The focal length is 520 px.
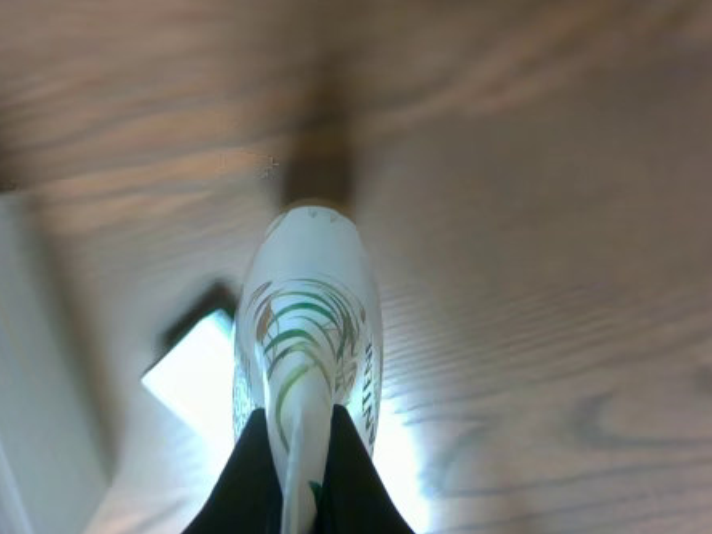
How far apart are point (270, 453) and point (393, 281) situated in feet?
0.762

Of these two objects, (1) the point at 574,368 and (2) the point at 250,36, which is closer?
(2) the point at 250,36

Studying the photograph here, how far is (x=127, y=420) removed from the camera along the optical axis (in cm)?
30.8

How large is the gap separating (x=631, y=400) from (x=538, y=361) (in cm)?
6.3

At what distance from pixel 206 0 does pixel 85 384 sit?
230 millimetres

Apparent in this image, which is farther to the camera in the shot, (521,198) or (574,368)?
(574,368)

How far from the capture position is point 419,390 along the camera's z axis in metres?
0.318

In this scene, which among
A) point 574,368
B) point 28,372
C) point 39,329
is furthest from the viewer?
point 574,368

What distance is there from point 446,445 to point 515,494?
5.7cm

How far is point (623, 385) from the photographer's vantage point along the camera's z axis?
1.076 feet

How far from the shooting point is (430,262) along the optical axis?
30.2cm

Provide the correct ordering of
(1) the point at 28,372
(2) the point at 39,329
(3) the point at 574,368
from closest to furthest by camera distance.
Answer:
(1) the point at 28,372
(2) the point at 39,329
(3) the point at 574,368

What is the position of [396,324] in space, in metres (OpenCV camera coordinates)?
(0.023, 0.033, 0.308)

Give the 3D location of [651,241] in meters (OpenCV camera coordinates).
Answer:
(0.165, -0.015, 0.310)

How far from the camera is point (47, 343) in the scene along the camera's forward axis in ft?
0.903

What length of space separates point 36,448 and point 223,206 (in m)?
0.156

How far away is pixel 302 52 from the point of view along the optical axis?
0.272 meters

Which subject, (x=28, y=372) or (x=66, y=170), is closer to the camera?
(x=28, y=372)

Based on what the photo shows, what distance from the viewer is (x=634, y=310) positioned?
1.044ft

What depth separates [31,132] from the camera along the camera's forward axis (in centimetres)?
26.7

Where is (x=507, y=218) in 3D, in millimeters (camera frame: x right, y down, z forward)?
(83, -27, 300)

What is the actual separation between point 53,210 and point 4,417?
116 mm

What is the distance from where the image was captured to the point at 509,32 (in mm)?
279
